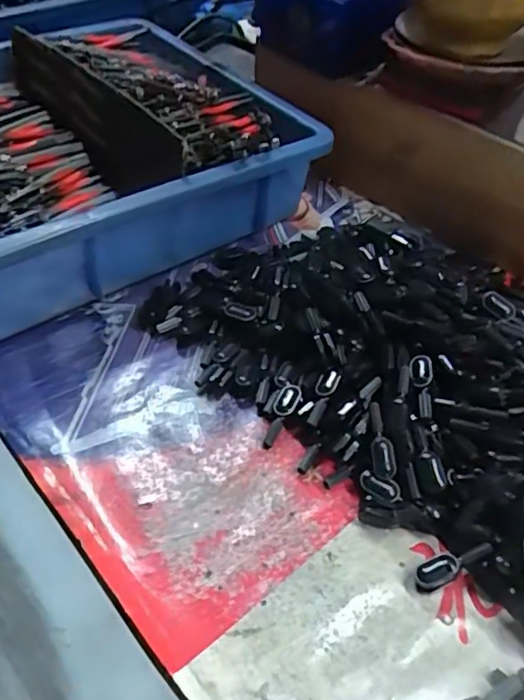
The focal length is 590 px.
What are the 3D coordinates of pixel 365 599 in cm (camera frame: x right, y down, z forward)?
(5.2, 12.5, 29.6)

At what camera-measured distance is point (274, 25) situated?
0.481 m

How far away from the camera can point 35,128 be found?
0.468 meters

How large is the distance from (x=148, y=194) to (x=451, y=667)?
12.54 inches

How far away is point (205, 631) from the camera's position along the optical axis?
10.93 inches

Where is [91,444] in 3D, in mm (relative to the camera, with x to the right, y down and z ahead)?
(-99, 55, 344)

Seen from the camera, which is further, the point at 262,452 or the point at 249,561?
the point at 262,452

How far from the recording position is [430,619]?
29.2 centimetres

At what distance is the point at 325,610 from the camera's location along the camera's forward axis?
291mm

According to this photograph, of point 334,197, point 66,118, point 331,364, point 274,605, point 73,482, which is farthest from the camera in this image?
point 334,197

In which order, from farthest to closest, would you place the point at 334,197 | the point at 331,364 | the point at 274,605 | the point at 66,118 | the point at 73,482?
the point at 334,197 → the point at 66,118 → the point at 331,364 → the point at 73,482 → the point at 274,605

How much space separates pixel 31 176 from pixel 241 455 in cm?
25.5

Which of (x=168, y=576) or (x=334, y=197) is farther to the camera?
(x=334, y=197)

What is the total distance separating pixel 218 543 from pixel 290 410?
0.093 metres

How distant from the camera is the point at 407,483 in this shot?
326 mm

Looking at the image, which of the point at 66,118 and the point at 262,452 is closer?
the point at 262,452

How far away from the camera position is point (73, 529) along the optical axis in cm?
30.3

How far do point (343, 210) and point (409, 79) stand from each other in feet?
0.383

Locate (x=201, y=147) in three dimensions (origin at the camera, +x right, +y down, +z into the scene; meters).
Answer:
(-0.044, -0.147, 0.425)

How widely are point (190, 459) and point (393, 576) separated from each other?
0.128m

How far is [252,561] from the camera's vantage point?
0.304m

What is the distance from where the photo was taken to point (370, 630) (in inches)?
11.28

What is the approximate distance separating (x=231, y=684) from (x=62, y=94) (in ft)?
1.463
